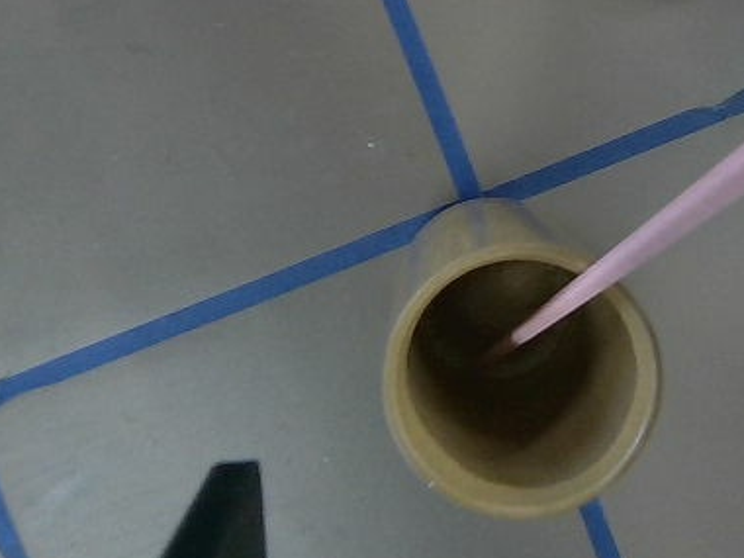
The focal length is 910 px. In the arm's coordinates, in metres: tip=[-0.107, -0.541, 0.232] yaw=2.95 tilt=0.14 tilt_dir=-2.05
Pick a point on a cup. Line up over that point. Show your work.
Cup: pixel (525, 433)
Going straight down, the gripper lands at: (476, 297)
Error right in the image: about 0.014 m
Error up in the image: about -0.041 m
Image right, in the arm's axes = (cos(yaw), sin(yaw)) = (cos(2.95), sin(2.95)) = (-0.982, 0.190)
Image up, in the arm's axes = (-sin(yaw), cos(yaw)) = (-0.190, -0.982)
Move = error right * image right + error up * image up = 0.014 * (-0.982, 0.190) + (-0.041) * (-0.190, -0.982) = (-0.006, 0.043) m
Target = tip + move = (-0.107, -0.541) + (-0.006, 0.043) = (-0.113, -0.498) m
Distance to move = sqrt((-0.006)^2 + 0.043^2) = 0.043 m
Already lined up (within 0.02 m)? 0.043 >= 0.02, so no
